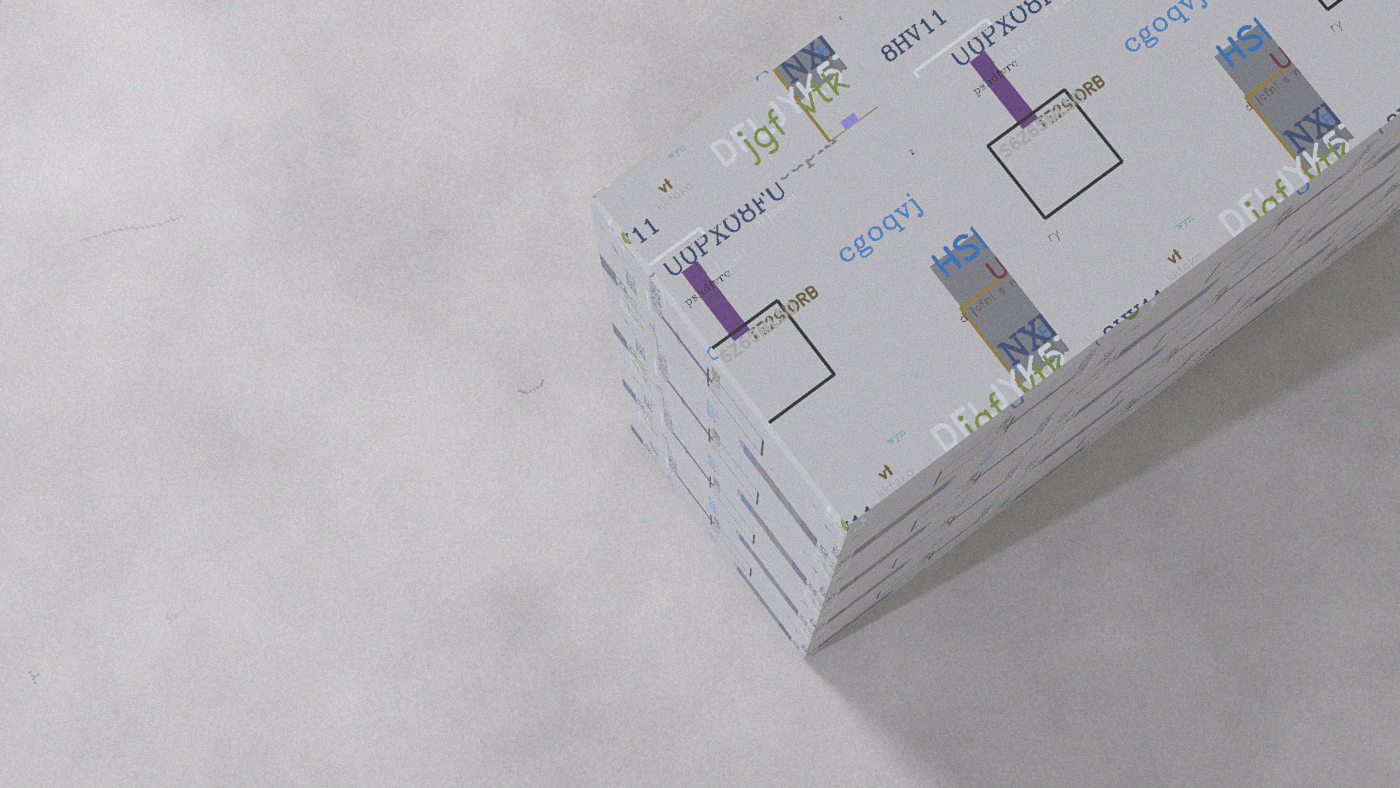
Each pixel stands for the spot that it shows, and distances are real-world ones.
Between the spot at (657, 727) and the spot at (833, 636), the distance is 4.1cm.
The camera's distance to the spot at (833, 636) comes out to 57.7cm.
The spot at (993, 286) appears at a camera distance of 39.2cm.
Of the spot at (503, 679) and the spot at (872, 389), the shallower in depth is the spot at (872, 389).
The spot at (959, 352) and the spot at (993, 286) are 1.1cm apart.
